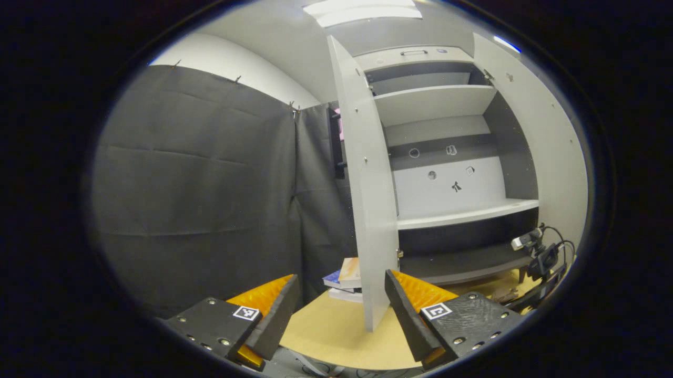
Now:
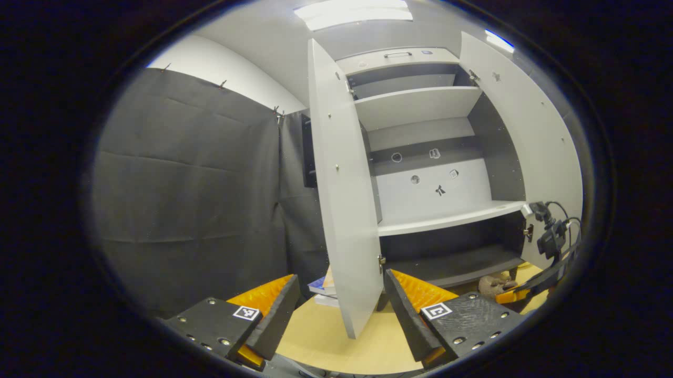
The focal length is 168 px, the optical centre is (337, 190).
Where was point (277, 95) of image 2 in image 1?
[292, 90]
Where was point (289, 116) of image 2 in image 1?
[305, 111]
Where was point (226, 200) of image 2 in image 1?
[243, 194]
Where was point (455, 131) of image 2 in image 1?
[471, 129]
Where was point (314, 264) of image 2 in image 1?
[329, 258]
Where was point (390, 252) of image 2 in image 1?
[407, 246]
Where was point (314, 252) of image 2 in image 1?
[329, 245]
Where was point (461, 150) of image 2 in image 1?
[477, 148]
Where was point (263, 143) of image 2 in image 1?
[279, 137]
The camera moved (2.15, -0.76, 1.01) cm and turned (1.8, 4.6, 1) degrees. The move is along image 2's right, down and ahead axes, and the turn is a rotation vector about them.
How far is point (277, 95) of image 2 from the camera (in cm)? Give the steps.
Same point in image 1: (292, 90)
Lens distortion: too large to triangulate
Depth by eye: about 214.0 cm
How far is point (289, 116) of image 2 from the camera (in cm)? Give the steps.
Same point in image 1: (305, 111)
Lens distortion: too large to triangulate
Depth by eye: about 126.5 cm
